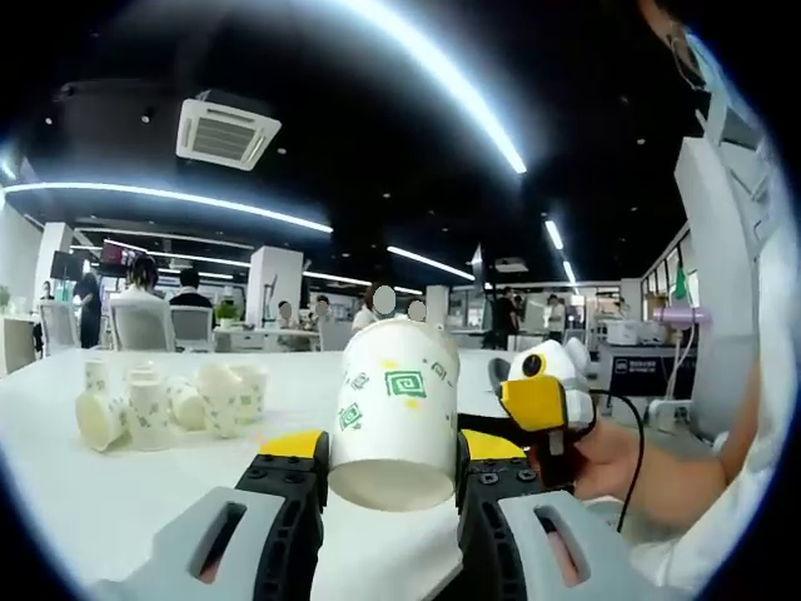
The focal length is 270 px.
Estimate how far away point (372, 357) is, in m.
0.120
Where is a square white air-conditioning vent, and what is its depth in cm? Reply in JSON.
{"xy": [229, 137], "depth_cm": 161.5}
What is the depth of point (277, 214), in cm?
351.3
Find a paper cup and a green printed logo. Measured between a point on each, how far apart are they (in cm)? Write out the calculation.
Paper cup: pixel (393, 432), depth ≈ 8.9 cm
Green printed logo: pixel (402, 382), depth ≈ 10.7 cm
Difference across the image ≈ 1.5 cm
Depth difference = 10.7 - 8.9 = 1.8 cm
Distance = sqrt(difference across the image^2 + depth difference^2) = sqrt(1.5^2 + 1.8^2) = 2.3 cm
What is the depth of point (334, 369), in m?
0.894
